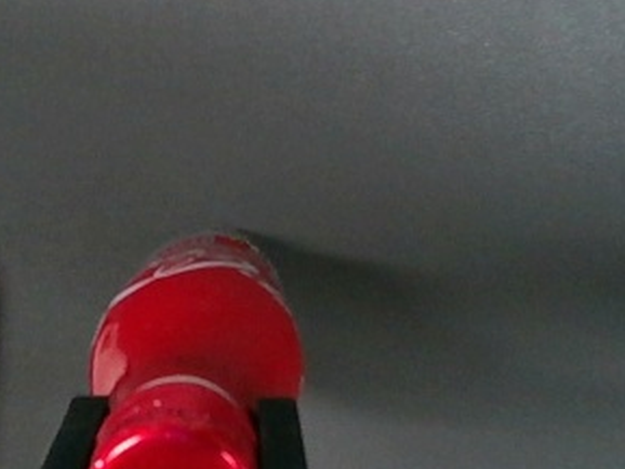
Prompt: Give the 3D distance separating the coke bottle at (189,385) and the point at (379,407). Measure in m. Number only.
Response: 0.190

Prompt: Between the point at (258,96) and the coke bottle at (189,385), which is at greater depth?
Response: point at (258,96)

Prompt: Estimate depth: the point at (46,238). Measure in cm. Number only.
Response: 29.7

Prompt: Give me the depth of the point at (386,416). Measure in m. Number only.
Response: 0.316

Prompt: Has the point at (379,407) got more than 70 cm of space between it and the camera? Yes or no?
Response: No.

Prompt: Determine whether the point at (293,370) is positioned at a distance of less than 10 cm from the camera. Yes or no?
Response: No.

